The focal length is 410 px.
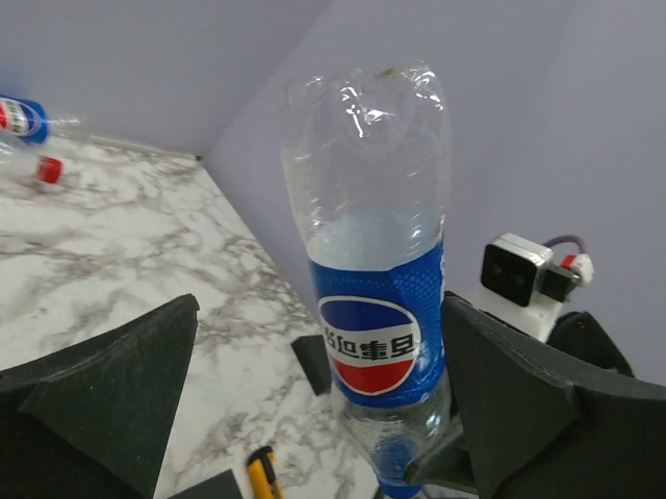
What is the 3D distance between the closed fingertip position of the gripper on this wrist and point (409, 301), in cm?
3.6

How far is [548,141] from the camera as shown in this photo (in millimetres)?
659

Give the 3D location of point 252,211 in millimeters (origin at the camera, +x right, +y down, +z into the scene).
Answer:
(-185, -95, 899)

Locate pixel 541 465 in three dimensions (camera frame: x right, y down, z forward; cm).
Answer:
(3.9, 4.1, 7.8)

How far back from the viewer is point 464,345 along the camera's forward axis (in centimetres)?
12.2

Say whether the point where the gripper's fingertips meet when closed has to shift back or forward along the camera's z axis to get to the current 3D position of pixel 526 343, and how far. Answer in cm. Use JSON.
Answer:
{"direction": "back", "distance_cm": 5.0}

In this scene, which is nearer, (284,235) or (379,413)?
(379,413)

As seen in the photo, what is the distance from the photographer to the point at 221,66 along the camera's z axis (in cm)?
73.5

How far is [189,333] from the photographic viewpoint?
14.1 cm

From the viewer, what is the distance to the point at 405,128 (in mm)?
138

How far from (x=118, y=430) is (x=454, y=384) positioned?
0.097 m

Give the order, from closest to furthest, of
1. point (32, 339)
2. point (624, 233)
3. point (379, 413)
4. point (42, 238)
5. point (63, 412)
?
point (63, 412) < point (379, 413) < point (32, 339) < point (42, 238) < point (624, 233)

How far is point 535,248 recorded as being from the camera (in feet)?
0.921

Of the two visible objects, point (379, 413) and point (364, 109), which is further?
point (379, 413)

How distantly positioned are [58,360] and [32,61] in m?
0.613

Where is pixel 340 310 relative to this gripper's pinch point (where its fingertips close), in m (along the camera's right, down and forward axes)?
(0.008, 0.003, 0.014)

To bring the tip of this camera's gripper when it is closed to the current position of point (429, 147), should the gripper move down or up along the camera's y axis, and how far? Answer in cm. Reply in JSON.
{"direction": "up", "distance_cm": 5.6}

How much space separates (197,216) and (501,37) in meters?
0.609

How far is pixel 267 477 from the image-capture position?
0.465 meters

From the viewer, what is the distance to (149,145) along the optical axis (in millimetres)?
780

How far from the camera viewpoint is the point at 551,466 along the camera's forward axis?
0.244ft

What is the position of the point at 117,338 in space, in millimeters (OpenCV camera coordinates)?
(-55, 21, 101)

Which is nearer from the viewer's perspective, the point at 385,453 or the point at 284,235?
the point at 385,453

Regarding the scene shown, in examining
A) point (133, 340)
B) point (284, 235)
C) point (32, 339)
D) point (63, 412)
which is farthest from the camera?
point (284, 235)

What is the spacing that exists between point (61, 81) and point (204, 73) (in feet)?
0.759

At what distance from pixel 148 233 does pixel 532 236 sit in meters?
0.618

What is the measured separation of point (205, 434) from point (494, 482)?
437mm
